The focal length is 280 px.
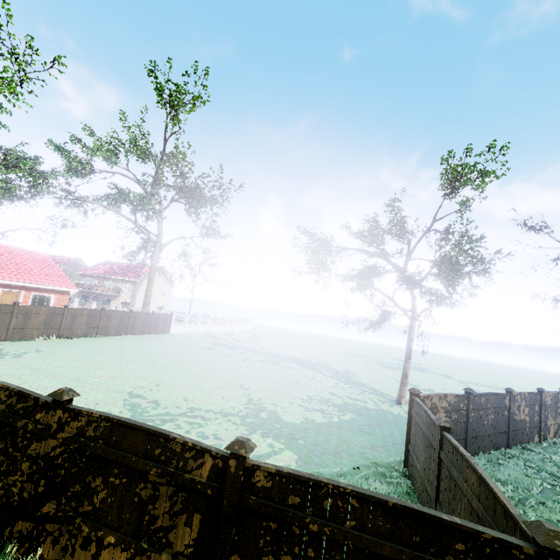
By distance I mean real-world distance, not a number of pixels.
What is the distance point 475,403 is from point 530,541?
9340 millimetres

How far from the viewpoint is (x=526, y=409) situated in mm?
12930

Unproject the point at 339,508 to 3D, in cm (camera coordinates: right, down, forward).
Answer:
(71, 270, 330)

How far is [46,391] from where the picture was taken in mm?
10914

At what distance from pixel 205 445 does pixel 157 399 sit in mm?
9417

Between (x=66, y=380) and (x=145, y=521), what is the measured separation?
1162 centimetres

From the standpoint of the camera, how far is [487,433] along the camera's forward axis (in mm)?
11086

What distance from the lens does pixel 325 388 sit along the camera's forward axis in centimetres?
1830

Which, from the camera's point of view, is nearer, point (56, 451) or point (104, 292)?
point (56, 451)

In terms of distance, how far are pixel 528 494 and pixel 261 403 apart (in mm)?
9656

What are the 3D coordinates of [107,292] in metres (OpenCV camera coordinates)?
(-30.22, 2.22, 48.97)

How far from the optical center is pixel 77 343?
20578 mm

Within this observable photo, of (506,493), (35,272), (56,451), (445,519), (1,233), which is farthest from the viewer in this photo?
(1,233)

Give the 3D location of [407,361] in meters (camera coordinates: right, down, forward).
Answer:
(8.12, 5.22, 17.86)

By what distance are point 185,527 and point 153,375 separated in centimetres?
1293

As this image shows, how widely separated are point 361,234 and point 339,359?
2170 cm

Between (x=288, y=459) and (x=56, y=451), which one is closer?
(x=56, y=451)

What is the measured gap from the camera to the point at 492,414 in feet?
37.2

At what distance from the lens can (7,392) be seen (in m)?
4.83

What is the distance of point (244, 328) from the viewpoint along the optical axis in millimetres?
57625

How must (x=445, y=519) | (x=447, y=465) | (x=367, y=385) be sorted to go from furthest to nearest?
(x=367, y=385)
(x=447, y=465)
(x=445, y=519)

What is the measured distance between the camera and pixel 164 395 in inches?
487

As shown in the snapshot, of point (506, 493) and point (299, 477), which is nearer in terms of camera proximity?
point (299, 477)
